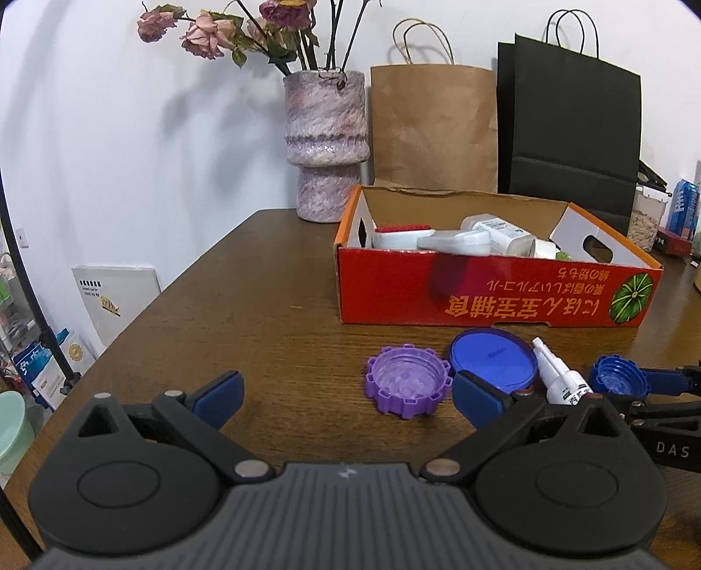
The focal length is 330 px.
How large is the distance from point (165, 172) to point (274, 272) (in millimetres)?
476

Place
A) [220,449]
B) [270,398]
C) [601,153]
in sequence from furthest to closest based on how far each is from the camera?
1. [601,153]
2. [270,398]
3. [220,449]

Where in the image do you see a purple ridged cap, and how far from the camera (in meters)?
[408, 382], 0.191 meters

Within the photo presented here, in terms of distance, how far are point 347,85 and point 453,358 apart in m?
0.390

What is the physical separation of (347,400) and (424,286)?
0.339ft

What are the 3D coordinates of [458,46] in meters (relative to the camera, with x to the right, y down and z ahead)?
(0.186, -0.419, 0.416)

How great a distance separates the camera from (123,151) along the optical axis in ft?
1.931

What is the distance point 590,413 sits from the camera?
75 mm

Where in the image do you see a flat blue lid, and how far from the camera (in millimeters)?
[493, 360], 206 millimeters

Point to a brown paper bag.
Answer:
(434,127)

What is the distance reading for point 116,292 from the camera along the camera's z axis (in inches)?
31.30

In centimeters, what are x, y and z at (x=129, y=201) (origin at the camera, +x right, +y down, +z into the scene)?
(-54.5, -22.6, 65.3)

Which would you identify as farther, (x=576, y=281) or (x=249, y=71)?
(x=249, y=71)

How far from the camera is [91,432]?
0.212 ft

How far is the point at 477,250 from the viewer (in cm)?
18.3

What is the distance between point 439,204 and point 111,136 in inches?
29.83

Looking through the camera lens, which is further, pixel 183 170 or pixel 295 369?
pixel 183 170

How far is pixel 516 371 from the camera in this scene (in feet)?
0.635

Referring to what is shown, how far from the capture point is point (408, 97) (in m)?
0.440

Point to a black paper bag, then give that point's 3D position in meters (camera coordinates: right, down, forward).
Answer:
[570, 132], at (0.334, -0.242, 0.366)

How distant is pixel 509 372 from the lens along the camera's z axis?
0.633 feet
